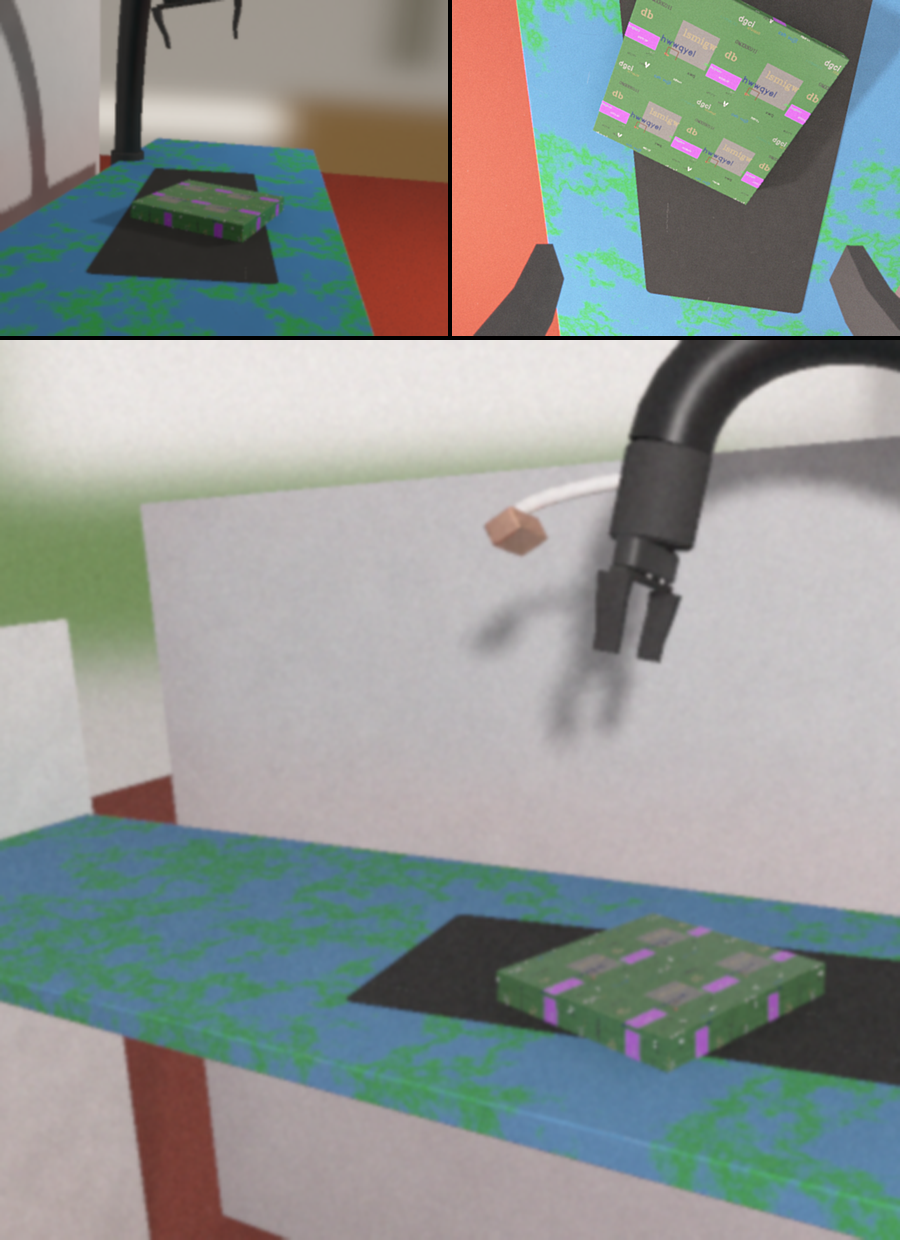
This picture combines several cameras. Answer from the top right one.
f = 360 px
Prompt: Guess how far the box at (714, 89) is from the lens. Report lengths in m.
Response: 0.378 m

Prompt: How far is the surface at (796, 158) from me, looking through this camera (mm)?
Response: 431 mm

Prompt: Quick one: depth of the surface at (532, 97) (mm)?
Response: 459 mm

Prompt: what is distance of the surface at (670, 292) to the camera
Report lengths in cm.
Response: 59.1 cm

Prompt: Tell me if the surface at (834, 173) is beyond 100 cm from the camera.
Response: no

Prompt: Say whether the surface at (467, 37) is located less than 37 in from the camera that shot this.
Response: no

